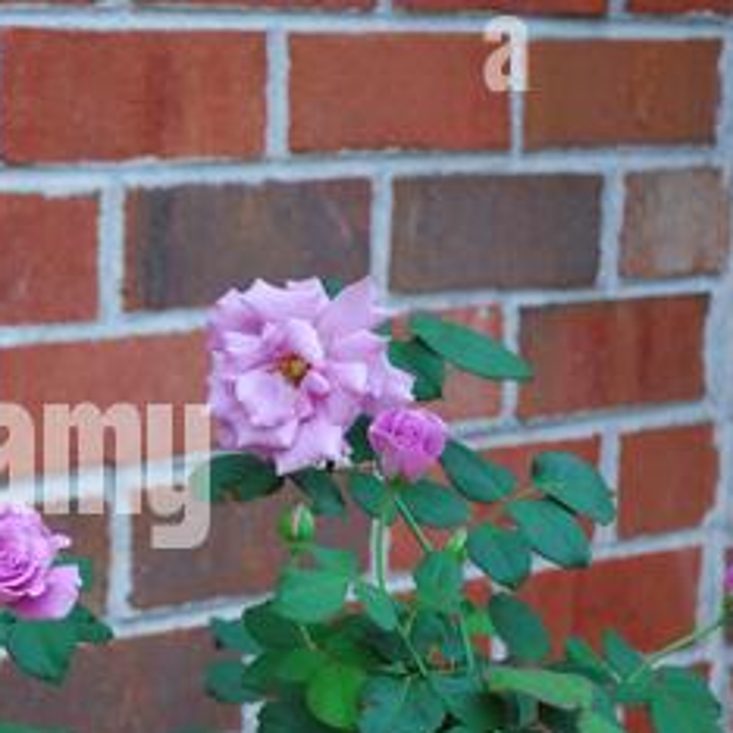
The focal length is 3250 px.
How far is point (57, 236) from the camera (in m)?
1.593
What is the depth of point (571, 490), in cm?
141.6
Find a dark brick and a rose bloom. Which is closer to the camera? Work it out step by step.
Dark brick: pixel (120, 693), depth ≈ 165.9 cm
Rose bloom: pixel (299, 371), depth ≈ 135.4 cm
Depths: 135.4 < 165.9
Closer to the camera: rose bloom
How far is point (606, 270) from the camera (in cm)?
178.9
